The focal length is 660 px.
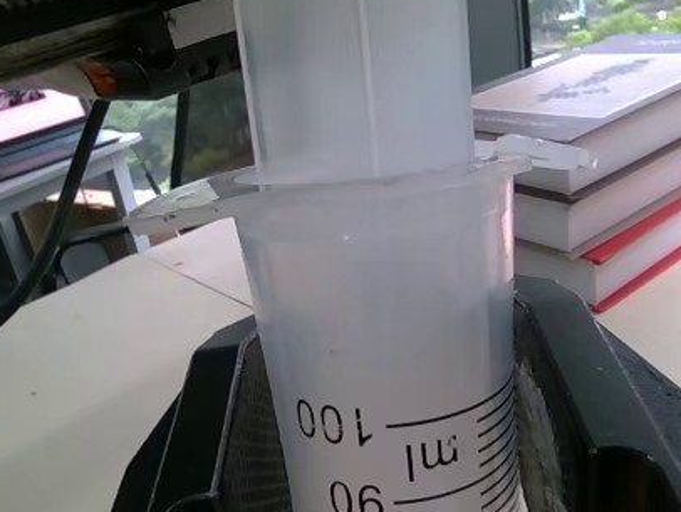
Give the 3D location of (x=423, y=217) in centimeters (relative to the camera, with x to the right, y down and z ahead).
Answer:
(0.9, -0.4, 7.1)

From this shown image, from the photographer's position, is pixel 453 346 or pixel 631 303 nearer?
pixel 453 346

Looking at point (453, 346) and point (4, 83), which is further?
point (4, 83)

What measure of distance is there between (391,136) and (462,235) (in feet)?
0.04

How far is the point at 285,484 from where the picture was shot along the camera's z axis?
84mm

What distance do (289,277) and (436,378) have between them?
2.0 centimetres

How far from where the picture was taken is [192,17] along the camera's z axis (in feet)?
0.41

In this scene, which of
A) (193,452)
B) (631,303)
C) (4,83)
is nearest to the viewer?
(193,452)

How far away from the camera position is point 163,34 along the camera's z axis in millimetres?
121

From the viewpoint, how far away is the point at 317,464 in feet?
0.26

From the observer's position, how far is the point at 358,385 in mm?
74

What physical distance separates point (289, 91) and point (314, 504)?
50 millimetres

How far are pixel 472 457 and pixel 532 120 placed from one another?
321 millimetres

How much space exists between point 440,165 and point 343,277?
1.6 centimetres

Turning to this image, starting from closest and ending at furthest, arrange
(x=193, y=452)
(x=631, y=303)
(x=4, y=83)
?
(x=193, y=452) < (x=4, y=83) < (x=631, y=303)

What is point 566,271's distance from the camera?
1.265 feet

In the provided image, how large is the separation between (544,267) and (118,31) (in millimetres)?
323

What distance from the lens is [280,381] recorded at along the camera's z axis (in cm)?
7.9

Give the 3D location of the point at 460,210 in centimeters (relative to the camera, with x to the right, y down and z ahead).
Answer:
(1.3, -0.5, 7.2)

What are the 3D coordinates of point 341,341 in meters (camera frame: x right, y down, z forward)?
(0.000, 0.010, 0.073)

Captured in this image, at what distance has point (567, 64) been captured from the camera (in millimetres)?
463

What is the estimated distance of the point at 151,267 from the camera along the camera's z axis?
0.58 m
